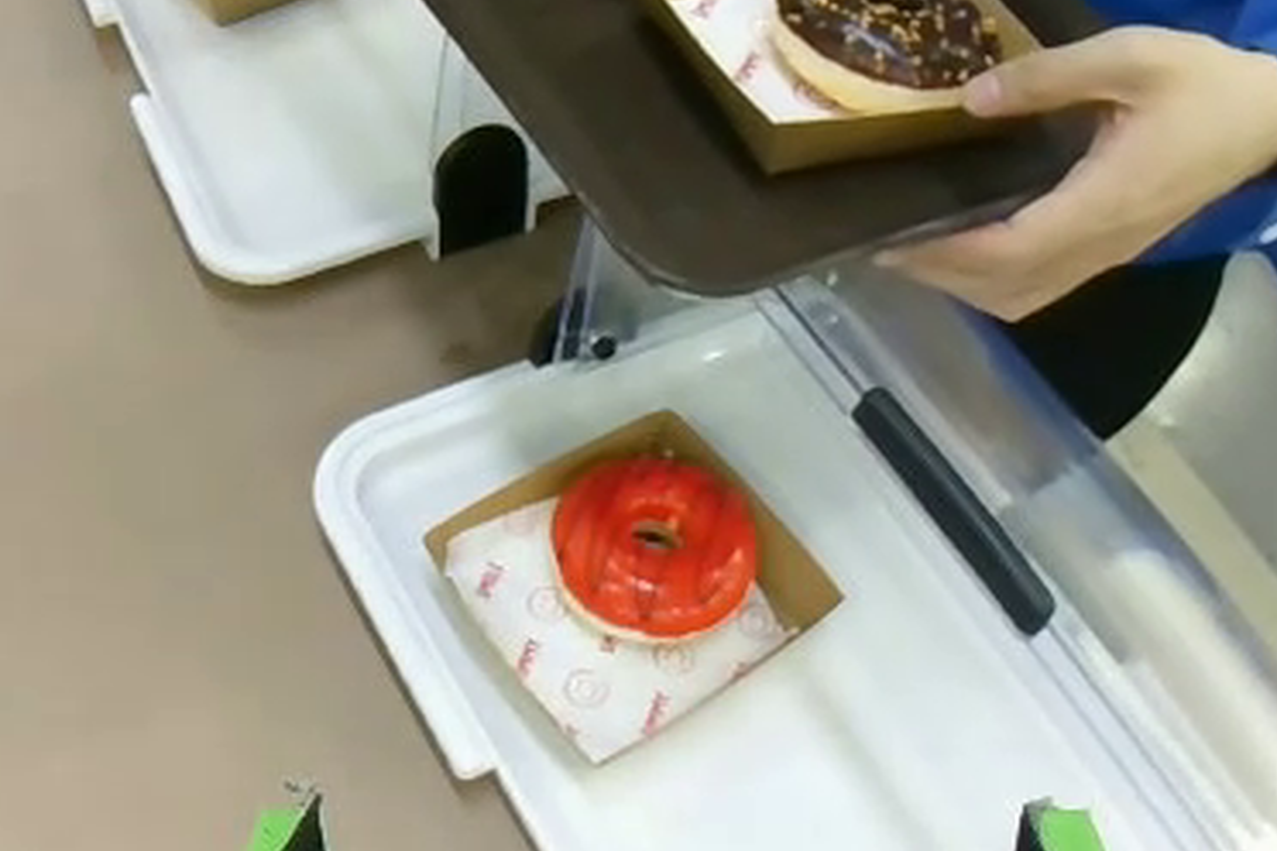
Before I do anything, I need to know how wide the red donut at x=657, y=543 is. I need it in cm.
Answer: Close to 8.8cm.
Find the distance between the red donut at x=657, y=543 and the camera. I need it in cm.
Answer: The depth is 54.7cm.
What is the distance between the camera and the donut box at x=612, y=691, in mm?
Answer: Looks like 530mm.
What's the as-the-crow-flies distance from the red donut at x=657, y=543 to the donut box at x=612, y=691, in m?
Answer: About 0.068m apart.
